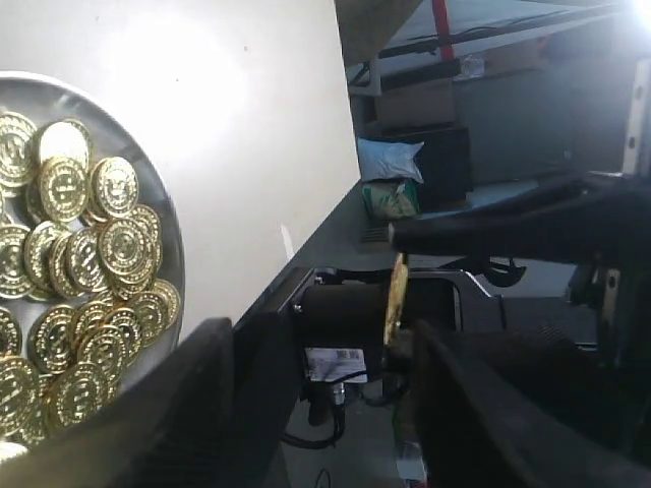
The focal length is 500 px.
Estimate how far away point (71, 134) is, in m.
0.27
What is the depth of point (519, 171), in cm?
372.3
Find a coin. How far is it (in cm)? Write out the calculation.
Pixel: (48, 343)
Edges: (49, 372), (51, 308)
Span in the image = √((51 - 49)² + (372 - 308)²) = 64 px
True span ≈ 3.2 cm
Depth = focal length · true span / span in the image = 500 · 3.2 / 64 = 25.0 cm
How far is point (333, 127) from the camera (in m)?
0.78
